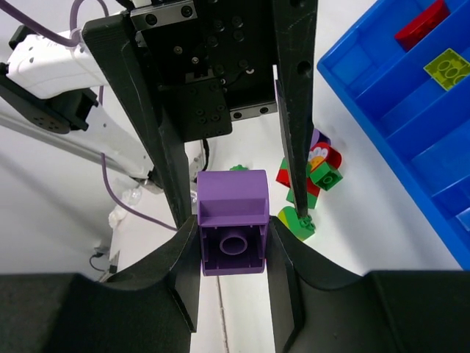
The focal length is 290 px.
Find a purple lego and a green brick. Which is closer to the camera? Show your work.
Purple lego: at (232, 198), depth ≈ 12.5 cm
Green brick: at (325, 176), depth ≈ 41.0 cm
Depths: 12.5 < 41.0
Closer: purple lego
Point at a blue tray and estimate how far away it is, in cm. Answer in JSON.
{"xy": [415, 121], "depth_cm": 29.5}
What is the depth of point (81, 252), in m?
1.461
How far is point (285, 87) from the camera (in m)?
0.152
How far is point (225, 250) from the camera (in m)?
0.137
